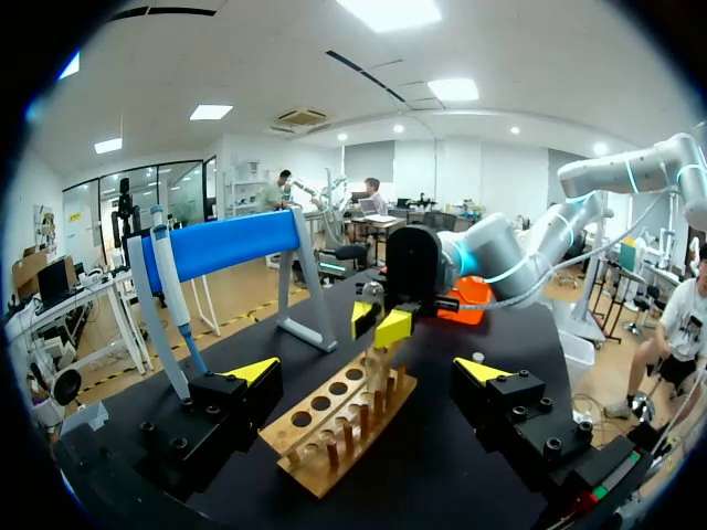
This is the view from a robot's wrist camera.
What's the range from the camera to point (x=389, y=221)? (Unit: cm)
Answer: 254.0 cm
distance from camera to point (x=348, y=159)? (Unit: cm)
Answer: 587.9 cm
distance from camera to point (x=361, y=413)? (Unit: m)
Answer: 0.237 m
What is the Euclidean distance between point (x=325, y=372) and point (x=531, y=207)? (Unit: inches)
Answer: 208.9 in
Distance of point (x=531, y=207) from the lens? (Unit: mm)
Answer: 3911 mm
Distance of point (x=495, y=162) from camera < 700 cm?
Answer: yes
